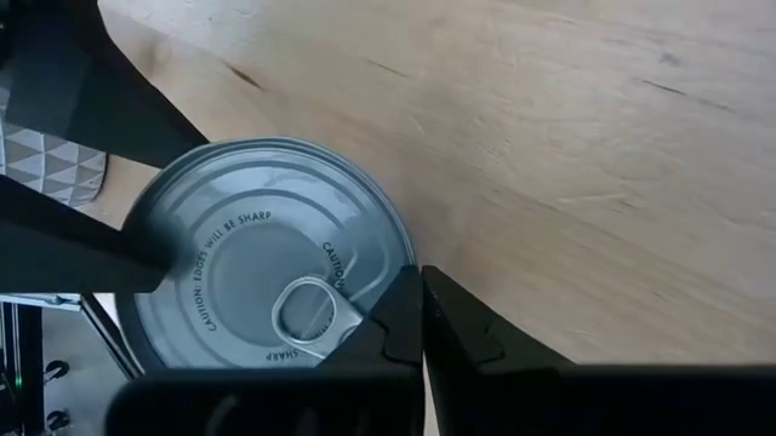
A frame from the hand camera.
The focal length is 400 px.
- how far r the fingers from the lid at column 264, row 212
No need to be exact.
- 5cm
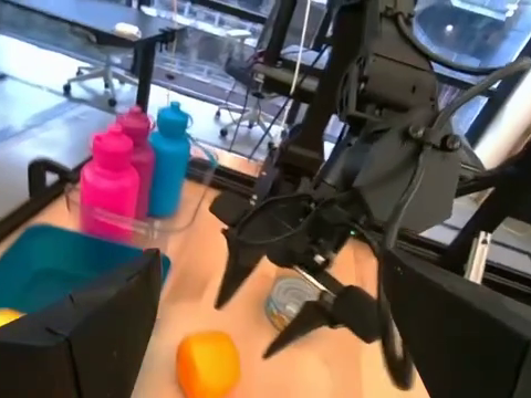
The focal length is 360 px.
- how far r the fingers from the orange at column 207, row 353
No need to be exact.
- 33cm
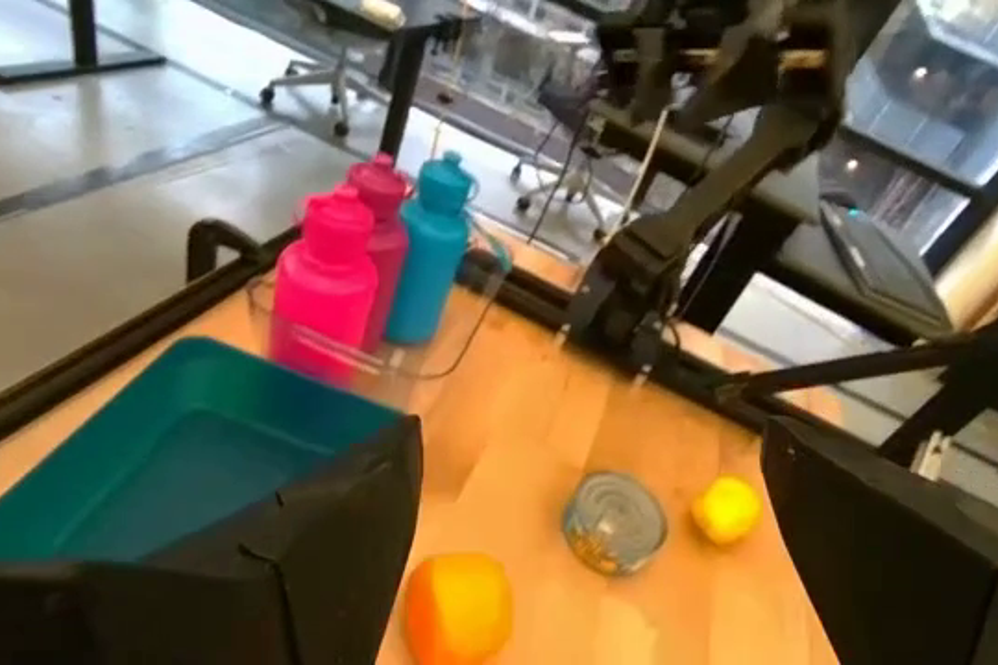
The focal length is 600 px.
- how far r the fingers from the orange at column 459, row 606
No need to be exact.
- 33cm
